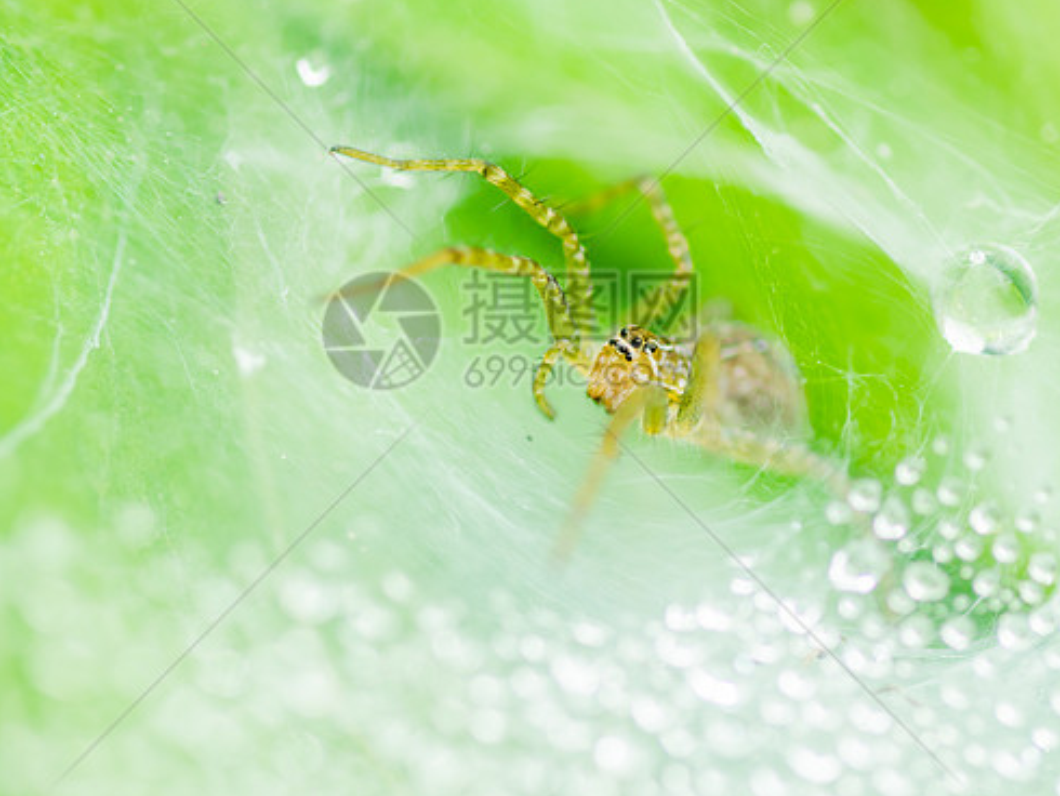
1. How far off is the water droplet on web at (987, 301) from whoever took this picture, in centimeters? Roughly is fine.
4 centimeters
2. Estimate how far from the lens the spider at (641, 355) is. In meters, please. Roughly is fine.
0.05 meters
